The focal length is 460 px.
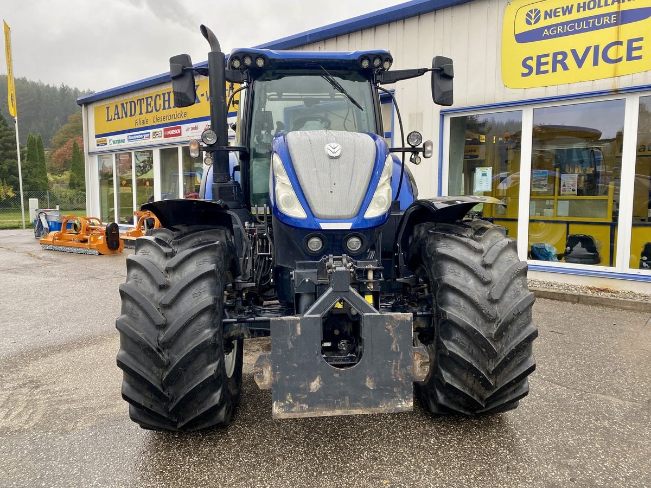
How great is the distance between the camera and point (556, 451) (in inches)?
102

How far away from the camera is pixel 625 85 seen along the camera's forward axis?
238 inches

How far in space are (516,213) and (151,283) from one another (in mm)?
6270

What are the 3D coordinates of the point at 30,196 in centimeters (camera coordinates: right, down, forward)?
(-2110, -344, 3297)

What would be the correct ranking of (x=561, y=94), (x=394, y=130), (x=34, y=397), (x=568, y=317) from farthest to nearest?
(x=394, y=130) → (x=561, y=94) → (x=568, y=317) → (x=34, y=397)

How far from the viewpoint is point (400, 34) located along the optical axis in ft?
26.0

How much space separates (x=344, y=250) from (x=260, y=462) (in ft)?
4.09

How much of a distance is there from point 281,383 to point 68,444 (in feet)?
4.89

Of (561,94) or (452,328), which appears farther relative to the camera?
(561,94)

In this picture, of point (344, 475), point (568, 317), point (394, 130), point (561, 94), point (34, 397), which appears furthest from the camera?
point (394, 130)

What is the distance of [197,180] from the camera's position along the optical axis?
40.3 feet

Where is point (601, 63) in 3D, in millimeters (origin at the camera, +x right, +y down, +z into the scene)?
(3696, -2419, 6160)

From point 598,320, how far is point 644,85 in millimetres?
3113

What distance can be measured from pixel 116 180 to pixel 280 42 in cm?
817

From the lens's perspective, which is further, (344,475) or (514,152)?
(514,152)

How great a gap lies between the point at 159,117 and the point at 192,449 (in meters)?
12.0

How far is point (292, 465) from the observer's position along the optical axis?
2.46m

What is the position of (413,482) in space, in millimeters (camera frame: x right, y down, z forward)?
(441, 1199, 2316)

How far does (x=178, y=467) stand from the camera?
2469 millimetres

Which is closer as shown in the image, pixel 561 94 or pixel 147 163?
pixel 561 94

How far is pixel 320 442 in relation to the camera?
268cm

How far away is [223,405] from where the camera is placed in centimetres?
260

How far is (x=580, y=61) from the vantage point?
20.7 feet
